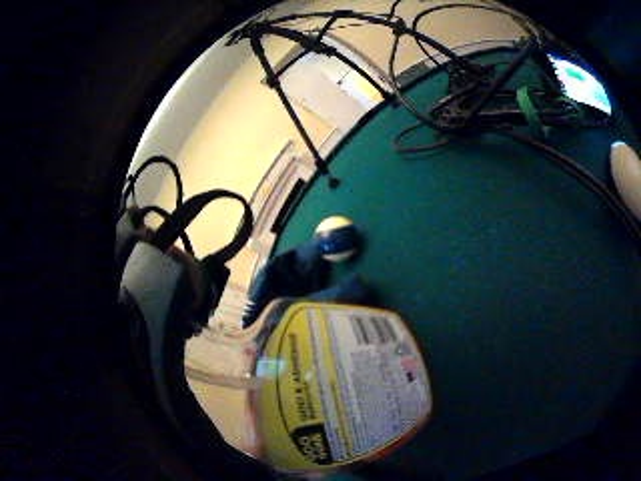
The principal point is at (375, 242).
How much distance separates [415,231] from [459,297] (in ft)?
0.269

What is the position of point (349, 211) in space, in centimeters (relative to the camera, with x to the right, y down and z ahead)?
(-5.0, -5.9, 30.5)

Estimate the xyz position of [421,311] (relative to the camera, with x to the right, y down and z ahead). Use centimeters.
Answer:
(3.5, 5.4, 11.7)

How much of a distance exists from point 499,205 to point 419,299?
103mm

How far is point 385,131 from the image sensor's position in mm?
437

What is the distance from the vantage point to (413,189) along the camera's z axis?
0.200 meters

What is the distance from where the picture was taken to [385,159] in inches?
12.30

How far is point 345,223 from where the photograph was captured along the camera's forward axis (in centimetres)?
20.0

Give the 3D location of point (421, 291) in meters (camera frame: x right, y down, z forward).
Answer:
(0.037, 0.040, 0.127)

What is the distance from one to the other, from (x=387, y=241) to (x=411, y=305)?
0.082 metres

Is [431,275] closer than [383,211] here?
Yes

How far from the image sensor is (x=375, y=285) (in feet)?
0.546

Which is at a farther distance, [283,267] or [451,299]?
[283,267]

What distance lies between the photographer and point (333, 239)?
0.192 meters

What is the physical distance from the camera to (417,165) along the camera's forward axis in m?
0.220

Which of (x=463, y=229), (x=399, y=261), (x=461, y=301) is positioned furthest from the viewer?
(x=399, y=261)

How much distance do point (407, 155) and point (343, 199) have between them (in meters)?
0.174

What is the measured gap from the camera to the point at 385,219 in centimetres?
21.1

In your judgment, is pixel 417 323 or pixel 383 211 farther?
pixel 383 211

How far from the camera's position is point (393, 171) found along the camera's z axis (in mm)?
262

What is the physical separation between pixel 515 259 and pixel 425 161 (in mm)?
182

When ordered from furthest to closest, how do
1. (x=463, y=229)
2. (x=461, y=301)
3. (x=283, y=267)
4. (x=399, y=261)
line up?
(x=283, y=267) → (x=399, y=261) → (x=463, y=229) → (x=461, y=301)

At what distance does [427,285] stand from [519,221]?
90 millimetres
